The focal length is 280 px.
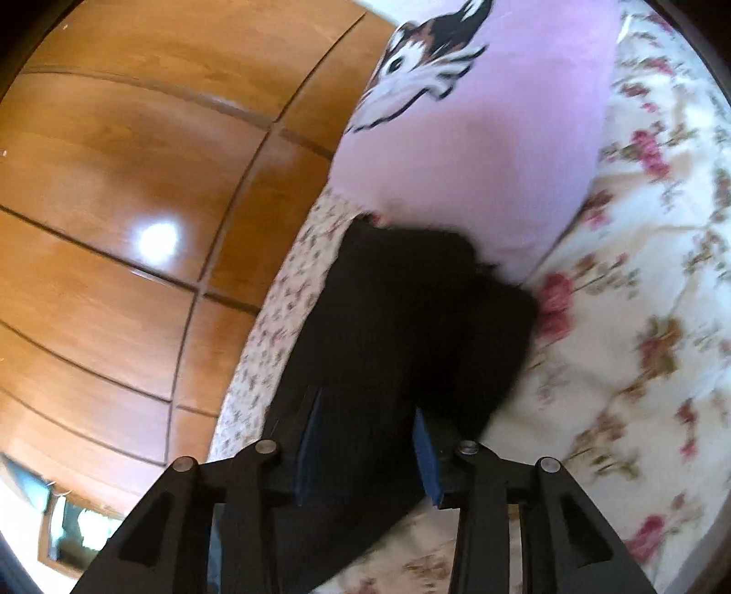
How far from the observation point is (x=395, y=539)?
0.391 ft

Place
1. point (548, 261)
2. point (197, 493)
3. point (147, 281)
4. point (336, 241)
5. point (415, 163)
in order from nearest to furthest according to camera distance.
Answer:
point (197, 493)
point (548, 261)
point (415, 163)
point (336, 241)
point (147, 281)

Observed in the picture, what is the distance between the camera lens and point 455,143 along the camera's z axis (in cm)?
12.4

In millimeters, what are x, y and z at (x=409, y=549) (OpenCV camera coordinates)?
(25, 125, 109)

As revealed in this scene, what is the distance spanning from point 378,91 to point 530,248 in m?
0.24

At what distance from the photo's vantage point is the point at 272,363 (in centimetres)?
40.6

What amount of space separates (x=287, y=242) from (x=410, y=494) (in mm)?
541

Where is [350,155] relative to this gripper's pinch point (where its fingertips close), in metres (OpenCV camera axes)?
(-0.015, -0.222, 0.156)

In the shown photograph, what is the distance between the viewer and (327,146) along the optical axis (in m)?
0.49

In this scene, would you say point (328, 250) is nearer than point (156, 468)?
Yes

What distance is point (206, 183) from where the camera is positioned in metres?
0.45

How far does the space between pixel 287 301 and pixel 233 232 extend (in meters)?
0.22

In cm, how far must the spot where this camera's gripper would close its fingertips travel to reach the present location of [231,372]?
64.4

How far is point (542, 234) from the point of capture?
11.0 centimetres

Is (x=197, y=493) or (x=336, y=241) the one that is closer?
(x=197, y=493)

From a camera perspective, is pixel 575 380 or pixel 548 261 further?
pixel 548 261

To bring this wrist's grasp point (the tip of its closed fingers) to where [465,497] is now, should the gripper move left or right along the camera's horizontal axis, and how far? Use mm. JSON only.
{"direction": "right", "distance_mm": 27}

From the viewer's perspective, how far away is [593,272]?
8.8cm

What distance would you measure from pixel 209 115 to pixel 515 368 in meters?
0.62

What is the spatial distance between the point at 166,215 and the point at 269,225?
0.23 meters

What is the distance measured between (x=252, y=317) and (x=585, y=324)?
0.63m

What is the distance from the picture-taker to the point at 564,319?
0.312ft

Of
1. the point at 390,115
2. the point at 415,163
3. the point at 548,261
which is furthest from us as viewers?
the point at 390,115

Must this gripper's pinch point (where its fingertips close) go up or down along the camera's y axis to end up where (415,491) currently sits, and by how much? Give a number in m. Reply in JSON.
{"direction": "down", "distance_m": 0.050}

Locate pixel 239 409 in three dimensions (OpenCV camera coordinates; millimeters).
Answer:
(-247, 188, 500)

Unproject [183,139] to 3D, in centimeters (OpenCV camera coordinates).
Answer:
(-35.3, -35.0, 38.7)

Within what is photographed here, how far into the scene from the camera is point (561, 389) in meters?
0.09
